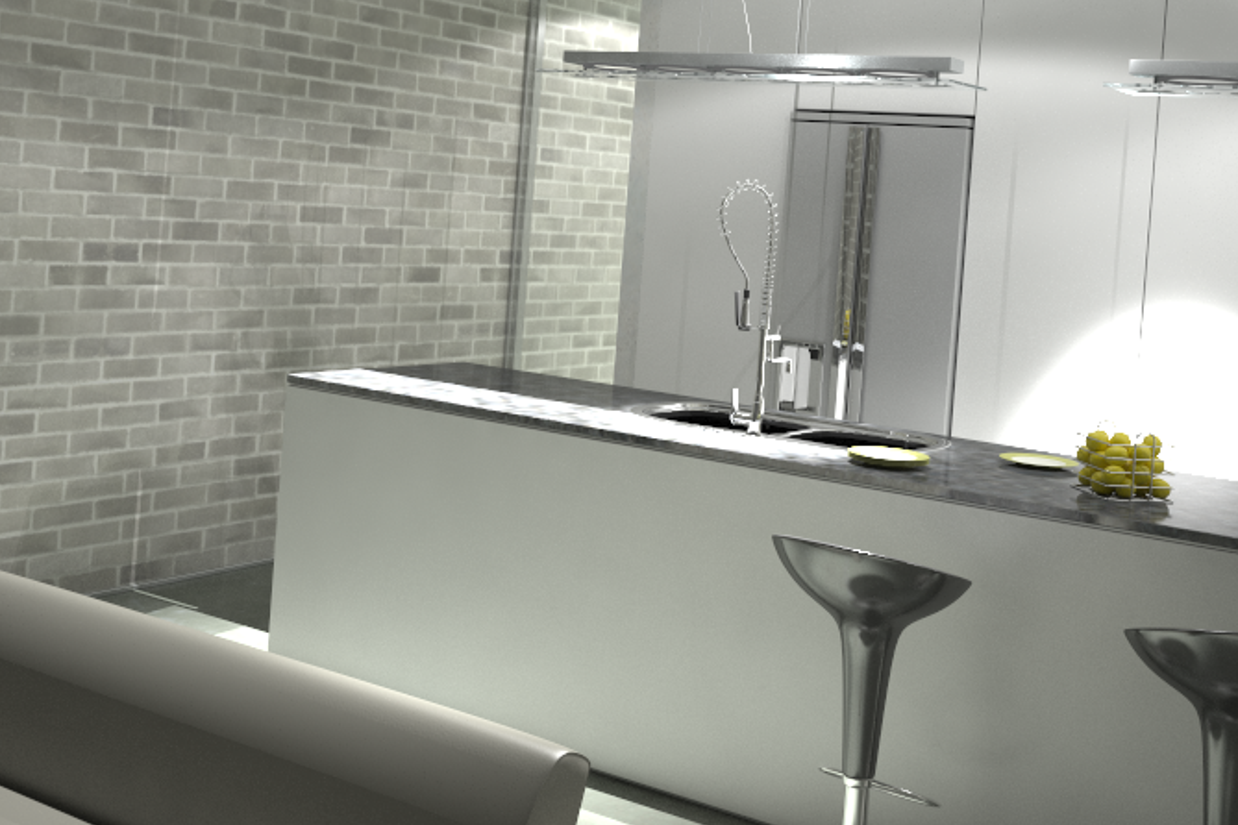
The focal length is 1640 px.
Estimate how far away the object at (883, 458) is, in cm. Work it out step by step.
Edges: (847, 452), (927, 462)
Physical size ≈ 21.5 cm
Apparent size = √((927 - 847)² + (462 - 452)²) = 81 px
Distance from the camera = focal length × physical size / apparent size = 1640 × 21.5 / 81 = 435.3 cm
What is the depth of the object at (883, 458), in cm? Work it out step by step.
Edges: (847, 454), (929, 459)
Physical size ≈ 21.8 cm
Apparent size = √((929 - 847)² + (459 - 454)²) = 82 px
Distance from the camera = focal length × physical size / apparent size = 1640 × 21.8 / 82 = 436.0 cm
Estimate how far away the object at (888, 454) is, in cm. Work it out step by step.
Edges: (847, 453), (929, 458)
Physical size ≈ 21.9 cm
Apparent size = √((929 - 847)² + (458 - 453)²) = 82 px
Distance from the camera = focal length × physical size / apparent size = 1640 × 21.9 / 82 = 438.0 cm
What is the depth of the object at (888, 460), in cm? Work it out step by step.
Edges: (849, 458), (928, 461)
Physical size ≈ 21.2 cm
Apparent size = √((928 - 849)² + (461 - 458)²) = 79 px
Distance from the camera = focal length × physical size / apparent size = 1640 × 21.2 / 79 = 440.1 cm
